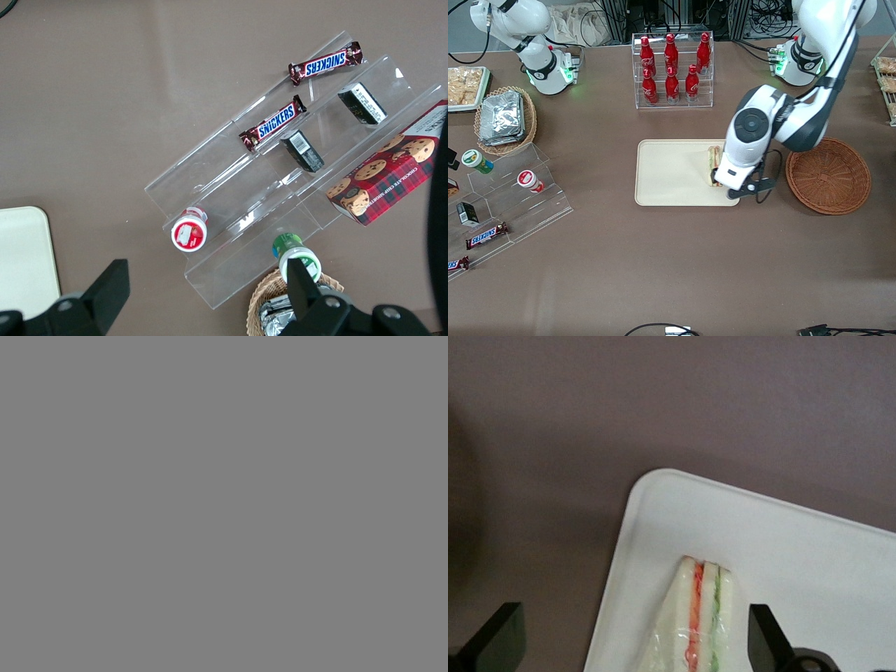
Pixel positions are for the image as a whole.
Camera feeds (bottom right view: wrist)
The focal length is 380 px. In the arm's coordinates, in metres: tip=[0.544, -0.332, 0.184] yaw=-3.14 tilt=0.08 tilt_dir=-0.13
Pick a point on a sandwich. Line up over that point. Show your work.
Sandwich: pixel (691, 648)
Going straight down, the gripper lands at: (669, 513)
Gap right in the image ≈ 0.021 m
Gap up in the image ≈ -0.105 m
Image right, in the arm's axes = (cos(yaw), sin(yaw)) = (cos(-3.14), sin(-3.14)) = (-1.000, -0.002)
Image up, in the arm's axes = (-sin(yaw), cos(yaw)) = (0.002, -1.000)
Move = gap right * image right + gap up * image up = 0.021 * (-1.000, -0.002) + (-0.105) * (0.002, -1.000) = (-0.021, 0.105) m
Goal = tip + move = (0.544, -0.332) + (-0.021, 0.105) = (0.523, -0.227) m
Distance to move = sqrt((-0.021)^2 + 0.105^2) = 0.107 m
Lined up before moving (within 0.02 m)? 0.107 >= 0.02, so no
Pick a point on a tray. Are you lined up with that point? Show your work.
Tray: pixel (842, 580)
Going straight down, the gripper lands at: (669, 513)
Gap right in the image ≈ 0.156 m
Gap up in the image ≈ -0.060 m
Image right, in the arm's axes = (cos(yaw), sin(yaw)) = (cos(-3.14), sin(-3.14)) = (-1.000, -0.002)
Image up, in the arm's axes = (-sin(yaw), cos(yaw)) = (0.002, -1.000)
Move = gap right * image right + gap up * image up = 0.156 * (-1.000, -0.002) + (-0.060) * (0.002, -1.000) = (-0.156, 0.060) m
Goal = tip + move = (0.544, -0.332) + (-0.156, 0.060) = (0.388, -0.272) m
Distance to move = sqrt((-0.156)^2 + 0.060^2) = 0.167 m
Lined up (within 0.02 m)? 0.167 >= 0.02, so no
